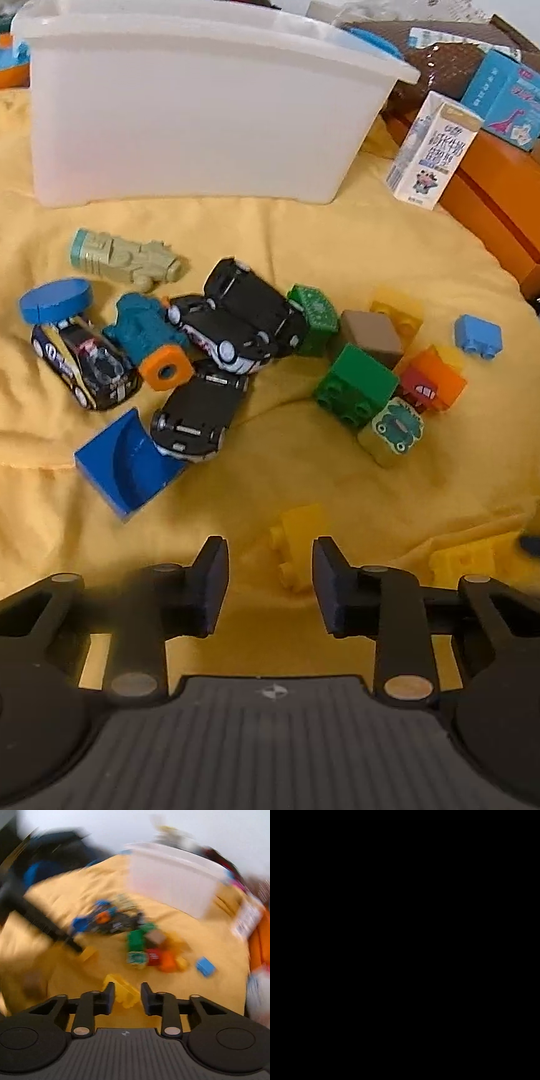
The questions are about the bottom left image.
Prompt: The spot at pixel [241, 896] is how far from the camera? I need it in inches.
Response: It's about 14.6 in away.

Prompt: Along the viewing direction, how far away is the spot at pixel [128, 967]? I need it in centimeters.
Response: It's about 23.8 cm away.

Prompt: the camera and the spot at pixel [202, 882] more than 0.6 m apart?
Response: No.

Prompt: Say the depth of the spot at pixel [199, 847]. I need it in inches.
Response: Roughly 22.5 in.

